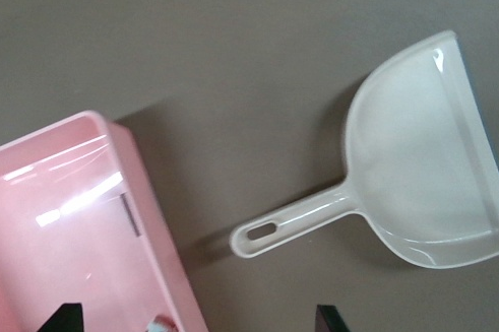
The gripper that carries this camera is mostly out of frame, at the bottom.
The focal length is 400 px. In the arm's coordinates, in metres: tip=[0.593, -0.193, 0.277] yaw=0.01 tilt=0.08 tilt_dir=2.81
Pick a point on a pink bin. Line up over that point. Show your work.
Pink bin: at (46, 220)
Where the gripper would land: (235, 218)
Gap right in the image ~ -0.222 m
Gap up in the image ~ -0.002 m
Image right, in the arm's axes = (cos(yaw), sin(yaw)) = (cos(0.01), sin(0.01)) = (1.000, 0.010)
Image up, in the arm's axes = (-sin(yaw), cos(yaw)) = (-0.010, 1.000)
Move = gap right * image right + gap up * image up = -0.222 * (1.000, 0.010) + (-0.002) * (-0.010, 1.000) = (-0.222, -0.004) m
Target = tip + move = (0.593, -0.193) + (-0.222, -0.004) = (0.371, -0.197) m
Distance to move = sqrt((-0.222)**2 + (-0.004)**2) = 0.222 m
Lined up before the move (within 0.02 m)? 0.222 >= 0.02, so no
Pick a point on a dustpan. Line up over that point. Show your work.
Dustpan: at (423, 180)
Where the gripper would land: (235, 218)
Gap right in the image ~ 0.203 m
Gap up in the image ~ 0.041 m
Image right, in the arm's axes = (cos(yaw), sin(yaw)) = (cos(0.01), sin(0.01)) = (1.000, 0.010)
Image up, in the arm's axes = (-sin(yaw), cos(yaw)) = (-0.010, 1.000)
Move = gap right * image right + gap up * image up = 0.203 * (1.000, 0.010) + 0.041 * (-0.010, 1.000) = (0.203, 0.043) m
Target = tip + move = (0.593, -0.193) + (0.203, 0.043) = (0.796, -0.150) m
Distance to move = sqrt(0.203**2 + 0.043**2) = 0.208 m
Lined up before the move (within 0.02 m)? 0.208 >= 0.02, so no
